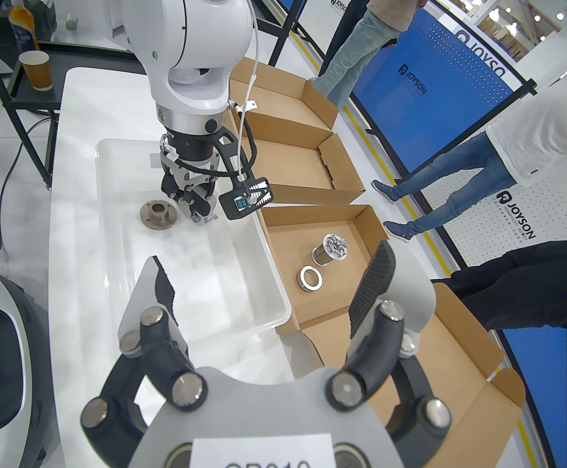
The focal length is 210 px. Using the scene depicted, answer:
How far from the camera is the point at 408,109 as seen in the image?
1789 mm

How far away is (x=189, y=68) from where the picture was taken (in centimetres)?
18.9

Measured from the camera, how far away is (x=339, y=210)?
1.644ft

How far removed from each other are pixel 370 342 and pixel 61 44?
4.596ft

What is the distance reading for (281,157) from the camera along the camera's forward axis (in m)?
0.558

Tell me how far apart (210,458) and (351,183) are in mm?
582

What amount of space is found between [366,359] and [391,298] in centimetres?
2.6

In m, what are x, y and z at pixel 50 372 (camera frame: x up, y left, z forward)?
(-0.160, 0.261, 0.224)

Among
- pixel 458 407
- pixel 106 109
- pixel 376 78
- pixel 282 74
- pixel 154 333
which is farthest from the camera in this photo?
pixel 376 78

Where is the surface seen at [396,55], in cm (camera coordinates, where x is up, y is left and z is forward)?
(161.2, -108.0, 176.0)

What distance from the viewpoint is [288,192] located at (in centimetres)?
47.1

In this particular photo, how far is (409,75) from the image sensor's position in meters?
1.714

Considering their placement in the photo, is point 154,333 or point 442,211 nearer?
point 154,333

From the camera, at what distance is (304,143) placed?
0.618 metres

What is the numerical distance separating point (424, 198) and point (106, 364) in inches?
88.01

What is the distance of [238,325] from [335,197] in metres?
0.374

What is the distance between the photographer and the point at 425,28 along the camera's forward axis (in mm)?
1536

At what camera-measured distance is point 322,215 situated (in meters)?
0.492

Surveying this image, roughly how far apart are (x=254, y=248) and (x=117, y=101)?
17.06 inches

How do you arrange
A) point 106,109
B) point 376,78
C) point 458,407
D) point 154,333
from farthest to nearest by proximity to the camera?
point 376,78 → point 106,109 → point 458,407 → point 154,333

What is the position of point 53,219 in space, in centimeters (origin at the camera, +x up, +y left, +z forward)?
(2.1, 31.5, 28.3)

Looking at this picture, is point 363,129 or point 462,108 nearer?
point 462,108

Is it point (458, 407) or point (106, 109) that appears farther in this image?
point (106, 109)
